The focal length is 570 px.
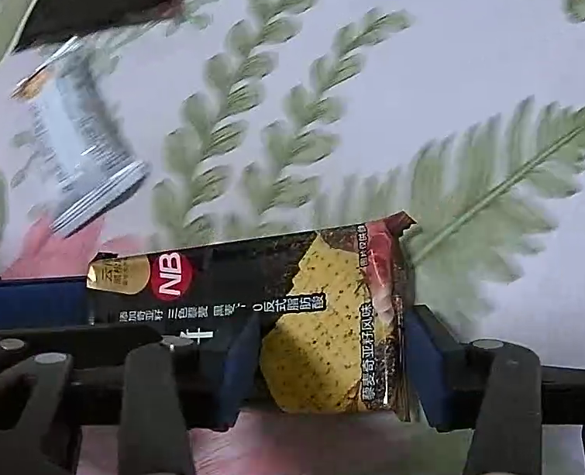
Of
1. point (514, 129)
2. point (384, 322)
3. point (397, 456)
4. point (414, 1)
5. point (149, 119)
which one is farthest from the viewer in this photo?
point (149, 119)

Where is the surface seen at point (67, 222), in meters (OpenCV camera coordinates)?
(-0.094, -0.005, 0.229)

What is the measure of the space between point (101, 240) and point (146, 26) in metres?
0.112

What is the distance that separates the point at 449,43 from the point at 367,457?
0.470 feet

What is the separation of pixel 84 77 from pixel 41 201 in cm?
6.3

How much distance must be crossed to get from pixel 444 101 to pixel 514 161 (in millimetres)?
34

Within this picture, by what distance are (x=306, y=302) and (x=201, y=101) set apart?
0.416 feet

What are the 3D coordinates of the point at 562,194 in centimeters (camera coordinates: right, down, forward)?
(8.0, -1.2, 15.8)

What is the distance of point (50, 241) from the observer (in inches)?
9.23

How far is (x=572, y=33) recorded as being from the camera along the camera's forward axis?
0.175 meters

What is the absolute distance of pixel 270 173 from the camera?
0.204 metres

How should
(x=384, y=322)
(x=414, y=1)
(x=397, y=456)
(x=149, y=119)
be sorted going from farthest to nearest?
(x=149, y=119) → (x=414, y=1) → (x=397, y=456) → (x=384, y=322)

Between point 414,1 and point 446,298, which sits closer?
point 446,298

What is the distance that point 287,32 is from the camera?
0.747 ft

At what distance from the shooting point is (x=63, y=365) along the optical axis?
8.8 cm

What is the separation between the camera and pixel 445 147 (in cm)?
18.1

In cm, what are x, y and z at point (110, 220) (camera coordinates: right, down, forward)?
(-7.4, -0.6, 22.6)

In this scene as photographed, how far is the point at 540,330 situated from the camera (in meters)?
0.146

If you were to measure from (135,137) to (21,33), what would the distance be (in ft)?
0.449

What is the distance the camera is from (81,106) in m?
0.244

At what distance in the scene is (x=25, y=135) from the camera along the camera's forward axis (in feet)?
0.892

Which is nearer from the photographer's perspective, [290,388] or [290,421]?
[290,388]

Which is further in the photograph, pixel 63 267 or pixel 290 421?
pixel 63 267
